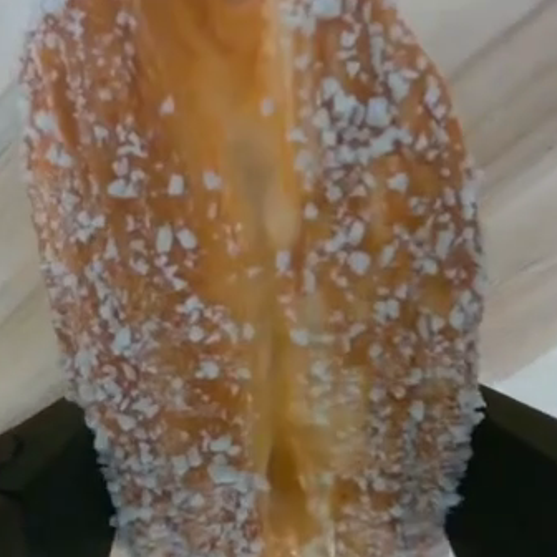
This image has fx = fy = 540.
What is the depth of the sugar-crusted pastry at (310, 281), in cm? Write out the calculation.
Real size ≈ 5.7 cm
Opposite edges: (45, 281), (481, 281)
Apparent size = 481 − 45 = 436 px
Depth = focal length × real size ÷ apparent size = 540 × 5.7 ÷ 436 = 7.1 cm
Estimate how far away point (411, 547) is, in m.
0.079
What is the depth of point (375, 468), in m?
0.075
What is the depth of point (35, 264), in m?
0.121
